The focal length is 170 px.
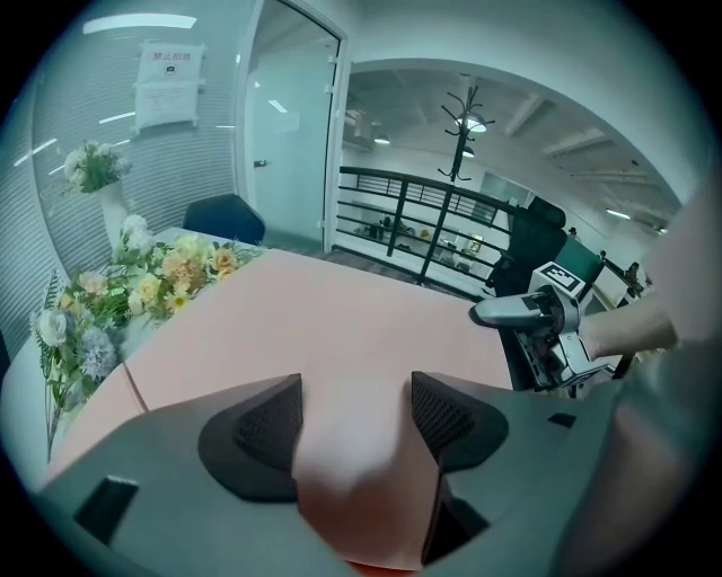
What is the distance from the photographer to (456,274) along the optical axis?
183.9cm

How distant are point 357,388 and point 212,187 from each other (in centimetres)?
125.7

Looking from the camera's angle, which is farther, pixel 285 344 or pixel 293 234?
pixel 293 234

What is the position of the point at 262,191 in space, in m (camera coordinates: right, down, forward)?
(-1.148, -1.207, 1.703)

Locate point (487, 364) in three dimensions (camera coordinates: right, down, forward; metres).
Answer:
(0.113, 0.064, 0.122)

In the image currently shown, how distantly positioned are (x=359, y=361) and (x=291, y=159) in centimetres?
207.7

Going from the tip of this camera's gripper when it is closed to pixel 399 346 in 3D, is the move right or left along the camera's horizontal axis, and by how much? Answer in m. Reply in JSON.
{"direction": "right", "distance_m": 0.025}

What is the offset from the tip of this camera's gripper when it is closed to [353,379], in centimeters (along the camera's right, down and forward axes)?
(-1.1, 0.7, 0.0)

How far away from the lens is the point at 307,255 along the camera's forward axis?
1.921 meters

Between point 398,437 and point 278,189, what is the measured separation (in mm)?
2231

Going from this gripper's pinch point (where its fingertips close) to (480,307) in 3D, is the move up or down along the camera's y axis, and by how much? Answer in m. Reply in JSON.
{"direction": "up", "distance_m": 0.037}

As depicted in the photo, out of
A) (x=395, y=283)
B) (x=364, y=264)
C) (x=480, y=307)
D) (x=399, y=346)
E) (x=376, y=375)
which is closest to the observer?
(x=376, y=375)

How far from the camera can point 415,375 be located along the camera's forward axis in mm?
88

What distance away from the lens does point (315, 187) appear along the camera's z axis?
5.255 feet

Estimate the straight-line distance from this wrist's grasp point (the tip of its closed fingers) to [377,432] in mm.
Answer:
40

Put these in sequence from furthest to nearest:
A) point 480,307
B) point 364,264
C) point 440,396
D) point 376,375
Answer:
1. point 364,264
2. point 480,307
3. point 376,375
4. point 440,396

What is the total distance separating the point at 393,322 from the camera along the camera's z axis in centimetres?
15.3

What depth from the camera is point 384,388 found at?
107 mm

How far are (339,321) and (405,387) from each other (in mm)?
77

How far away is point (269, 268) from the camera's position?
20.4cm

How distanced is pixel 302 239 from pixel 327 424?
7.054 feet

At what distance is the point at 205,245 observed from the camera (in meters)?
0.236

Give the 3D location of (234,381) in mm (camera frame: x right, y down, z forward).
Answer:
(-80, 57, 88)

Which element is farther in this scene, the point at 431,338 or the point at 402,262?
the point at 402,262

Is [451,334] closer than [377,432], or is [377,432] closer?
[377,432]

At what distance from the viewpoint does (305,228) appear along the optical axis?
1.901 meters

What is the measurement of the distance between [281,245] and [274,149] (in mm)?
1149
